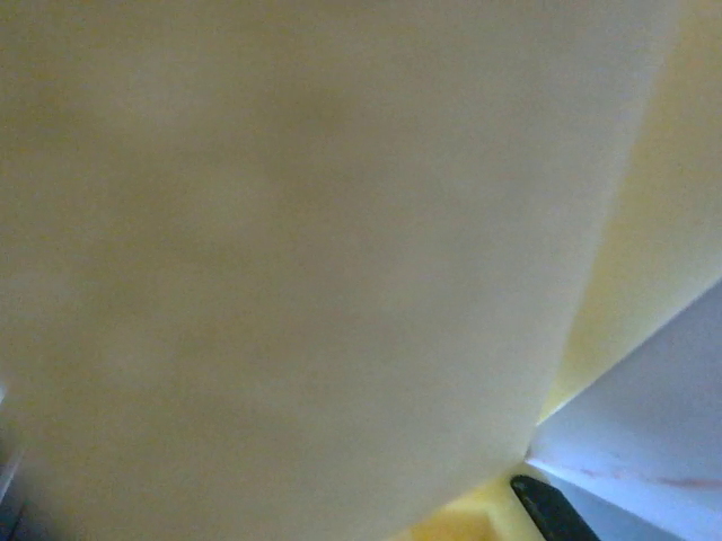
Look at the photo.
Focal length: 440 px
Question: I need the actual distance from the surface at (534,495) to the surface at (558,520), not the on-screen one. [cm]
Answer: 0.5

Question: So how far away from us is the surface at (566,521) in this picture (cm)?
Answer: 5.5

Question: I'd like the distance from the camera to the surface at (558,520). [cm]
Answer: 5.5

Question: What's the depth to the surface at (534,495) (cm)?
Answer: 5.9

